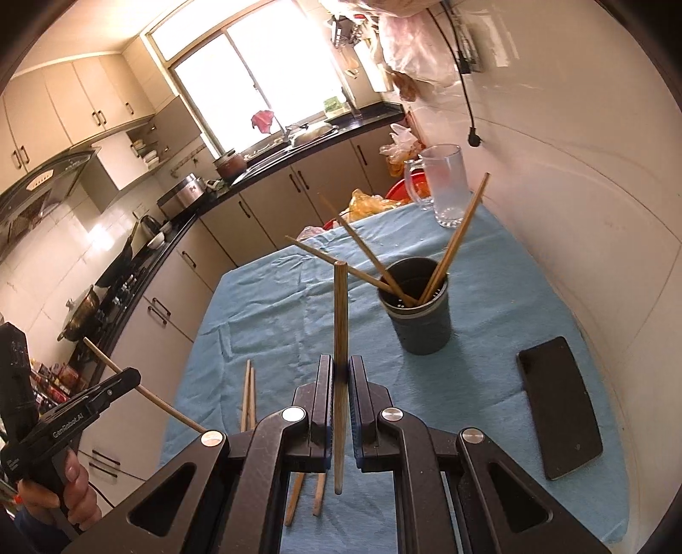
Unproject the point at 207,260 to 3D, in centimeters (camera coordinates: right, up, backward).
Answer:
(-83.0, 22.3, -154.4)

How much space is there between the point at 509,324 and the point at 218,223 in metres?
1.73

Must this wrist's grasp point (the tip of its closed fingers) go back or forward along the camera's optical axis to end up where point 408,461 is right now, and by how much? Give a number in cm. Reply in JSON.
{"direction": "back", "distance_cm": 7.4}

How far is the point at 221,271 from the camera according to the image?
1668 mm

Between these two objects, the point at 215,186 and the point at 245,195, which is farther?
the point at 215,186

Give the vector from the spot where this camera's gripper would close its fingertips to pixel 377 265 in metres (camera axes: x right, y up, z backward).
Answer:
(0.044, 0.069, -0.157)

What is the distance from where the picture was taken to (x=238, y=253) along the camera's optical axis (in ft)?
5.79

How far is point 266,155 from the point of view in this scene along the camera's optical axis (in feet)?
5.70

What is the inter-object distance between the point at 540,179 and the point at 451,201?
0.663 ft

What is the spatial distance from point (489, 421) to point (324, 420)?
0.25m

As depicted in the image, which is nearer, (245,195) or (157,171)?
(245,195)

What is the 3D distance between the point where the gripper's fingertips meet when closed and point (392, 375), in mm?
215

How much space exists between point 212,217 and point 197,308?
2.051 ft

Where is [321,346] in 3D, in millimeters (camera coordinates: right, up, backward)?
(-23, -81, -400)

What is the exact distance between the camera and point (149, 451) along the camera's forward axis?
73.5 centimetres

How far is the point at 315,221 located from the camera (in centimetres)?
161.3

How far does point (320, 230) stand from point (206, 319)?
0.59 metres

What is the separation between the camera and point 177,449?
34.8cm

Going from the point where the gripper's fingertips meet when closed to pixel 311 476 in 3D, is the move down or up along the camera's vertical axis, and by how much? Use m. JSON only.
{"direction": "down", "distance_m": 0.184}

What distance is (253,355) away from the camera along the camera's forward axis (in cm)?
44.6

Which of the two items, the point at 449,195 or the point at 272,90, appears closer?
the point at 449,195

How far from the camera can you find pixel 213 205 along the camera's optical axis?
59.12 inches

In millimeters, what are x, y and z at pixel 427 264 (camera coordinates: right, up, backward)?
(108, 36, -294)

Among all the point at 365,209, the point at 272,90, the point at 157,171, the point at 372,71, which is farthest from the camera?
the point at 157,171

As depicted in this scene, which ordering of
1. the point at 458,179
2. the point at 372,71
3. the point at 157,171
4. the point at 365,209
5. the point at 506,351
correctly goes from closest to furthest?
1. the point at 506,351
2. the point at 458,179
3. the point at 365,209
4. the point at 372,71
5. the point at 157,171

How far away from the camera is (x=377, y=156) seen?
4.310ft

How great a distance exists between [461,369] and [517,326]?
0.10m
